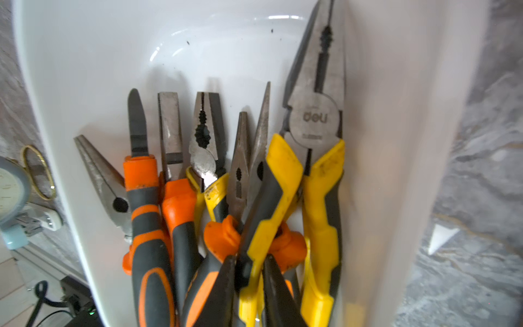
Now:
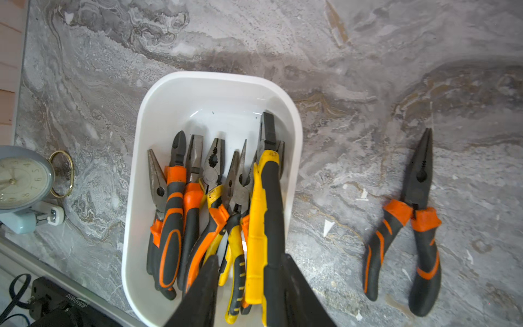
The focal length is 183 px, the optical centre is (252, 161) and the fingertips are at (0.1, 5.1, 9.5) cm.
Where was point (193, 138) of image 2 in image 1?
[159, 99]
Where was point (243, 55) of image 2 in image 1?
out of view
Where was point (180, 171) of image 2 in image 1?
[142, 167]
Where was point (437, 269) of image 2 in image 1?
out of view
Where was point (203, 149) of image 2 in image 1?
[182, 117]
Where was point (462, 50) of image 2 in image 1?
out of view
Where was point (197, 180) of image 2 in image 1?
[183, 173]
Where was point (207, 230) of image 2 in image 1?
[206, 268]
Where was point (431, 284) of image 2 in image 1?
out of view
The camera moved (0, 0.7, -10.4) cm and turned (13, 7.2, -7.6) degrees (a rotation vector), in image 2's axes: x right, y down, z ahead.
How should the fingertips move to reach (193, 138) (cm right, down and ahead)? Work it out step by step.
In image 1: (159, 99)
Lens distortion: small
With the camera's turn undone = (159, 99) rotated by (-13, -7.2, 7.6) degrees = (141, 127)
Parallax in x = 141 - 193 = -52 px
Pixels from centre = 141 - 252 = -111 px
Depth = (focal length * move right - pixels from centre * move ahead) / parallax = (183 * 0 - (-111) * (-10.4)) / (-52) = (0 - 1154.4) / (-52) = -1154.4 / (-52) = 22.2 cm
Right of the camera = (x - centre x) * depth / focal length = (193 - 252) * 22.2 / 183 = -7.2 cm
Down from the camera = (y - centre y) * depth / focal length = (138 - 161) * 22.2 / 183 = -2.8 cm
From the fingertips = (right, down, depth) - fingertips = (-7.2, -2.8, 22.2) - (0.1, 5.1, 9.5) = (-7.3, -7.9, 12.7) cm
Between the fingers? no
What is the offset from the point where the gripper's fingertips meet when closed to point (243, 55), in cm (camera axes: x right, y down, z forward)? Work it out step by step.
In image 1: out of view, so can't triangulate
Estimated depth: about 22.4 cm
Right of the camera: about -1.0 cm
Down from the camera: about -12.1 cm
From the fingertips = (right, down, depth) - fingertips = (-1.0, -12.1, 22.4) - (0.1, 5.1, 9.5) = (-1.1, -17.2, 12.9) cm
Between the fingers? no
